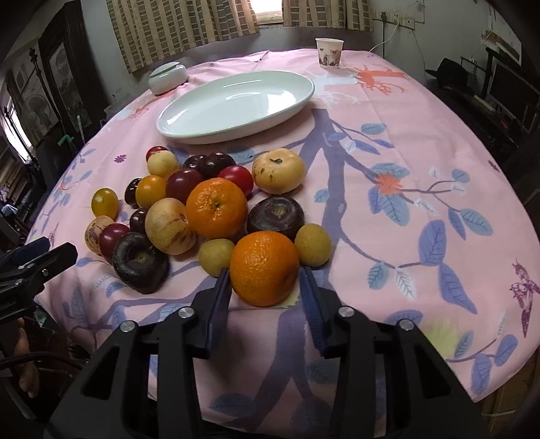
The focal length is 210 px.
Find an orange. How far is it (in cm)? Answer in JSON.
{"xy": [265, 264], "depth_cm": 10.5}
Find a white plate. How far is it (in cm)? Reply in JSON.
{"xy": [244, 104], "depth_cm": 30.4}
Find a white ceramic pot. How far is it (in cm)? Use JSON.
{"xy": [169, 75], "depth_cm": 48.0}
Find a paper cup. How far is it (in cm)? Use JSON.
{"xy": [329, 48], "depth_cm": 35.9}
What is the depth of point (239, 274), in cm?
10.8
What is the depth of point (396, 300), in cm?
11.0
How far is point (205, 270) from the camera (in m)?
0.147
